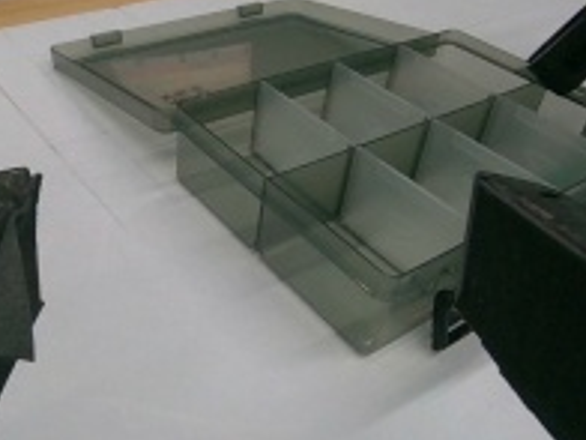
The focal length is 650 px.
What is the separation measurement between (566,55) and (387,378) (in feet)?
0.643

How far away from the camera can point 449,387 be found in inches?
9.47

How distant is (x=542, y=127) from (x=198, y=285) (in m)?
0.177

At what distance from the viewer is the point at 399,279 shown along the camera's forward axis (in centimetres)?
21.8

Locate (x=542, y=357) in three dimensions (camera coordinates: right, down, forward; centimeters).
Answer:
(3.1, 1.7, 9.0)

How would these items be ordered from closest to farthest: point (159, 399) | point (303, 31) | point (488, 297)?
point (488, 297) → point (159, 399) → point (303, 31)

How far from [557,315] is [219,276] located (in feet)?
0.613

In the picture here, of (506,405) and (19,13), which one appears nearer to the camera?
(506,405)

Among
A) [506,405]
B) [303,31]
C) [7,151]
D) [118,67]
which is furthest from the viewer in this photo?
[303,31]

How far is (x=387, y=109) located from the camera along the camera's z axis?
32.0cm

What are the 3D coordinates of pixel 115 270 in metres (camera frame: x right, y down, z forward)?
(-0.071, 0.020, 0.254)

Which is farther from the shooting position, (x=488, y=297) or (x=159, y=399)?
(x=159, y=399)

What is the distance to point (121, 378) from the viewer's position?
21.6 cm

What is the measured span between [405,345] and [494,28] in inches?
13.66

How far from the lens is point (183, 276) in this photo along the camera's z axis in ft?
0.850

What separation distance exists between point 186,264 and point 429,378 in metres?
0.100

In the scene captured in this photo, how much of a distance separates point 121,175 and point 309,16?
235 mm

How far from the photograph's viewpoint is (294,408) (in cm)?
22.1

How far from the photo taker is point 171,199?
0.296 m

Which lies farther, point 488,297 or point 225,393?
point 225,393

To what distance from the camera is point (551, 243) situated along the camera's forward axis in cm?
8.7

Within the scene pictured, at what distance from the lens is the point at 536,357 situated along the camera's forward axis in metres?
0.091

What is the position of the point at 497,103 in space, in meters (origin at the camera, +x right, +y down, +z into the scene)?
(0.097, -0.057, 0.331)
